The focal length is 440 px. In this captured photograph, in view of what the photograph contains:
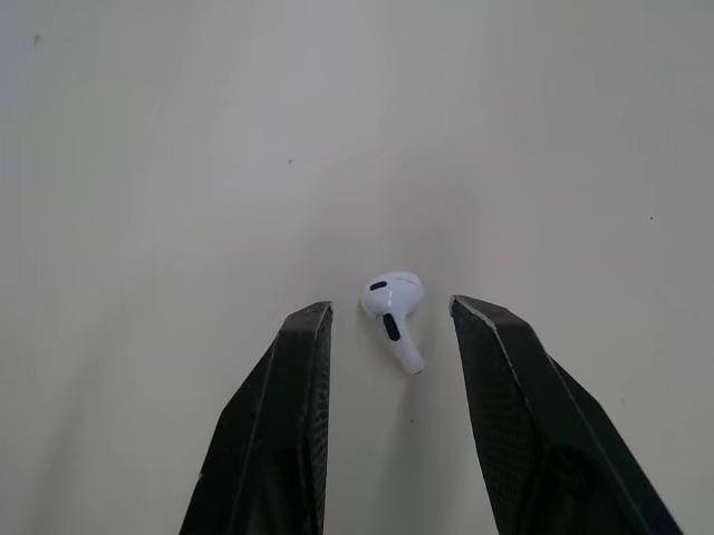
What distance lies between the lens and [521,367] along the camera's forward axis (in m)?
0.066

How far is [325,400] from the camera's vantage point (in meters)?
0.080

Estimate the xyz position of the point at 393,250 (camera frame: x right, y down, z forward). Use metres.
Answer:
(0.011, -0.006, 0.125)

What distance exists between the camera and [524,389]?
6.3 centimetres

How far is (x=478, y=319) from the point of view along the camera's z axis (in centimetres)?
8.2

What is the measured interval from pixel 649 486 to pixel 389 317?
2.49 inches

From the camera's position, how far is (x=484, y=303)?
0.091 meters

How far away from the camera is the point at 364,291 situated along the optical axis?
0.381ft

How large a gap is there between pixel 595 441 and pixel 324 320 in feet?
0.160

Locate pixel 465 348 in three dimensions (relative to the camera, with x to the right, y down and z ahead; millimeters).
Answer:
(23, 17, 92)

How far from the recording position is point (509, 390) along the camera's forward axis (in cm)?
6.8

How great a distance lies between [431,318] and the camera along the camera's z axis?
120 millimetres

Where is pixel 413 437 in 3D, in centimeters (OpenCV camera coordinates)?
(1.5, 4.3, 11.1)

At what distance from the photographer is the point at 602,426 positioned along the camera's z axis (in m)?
0.061
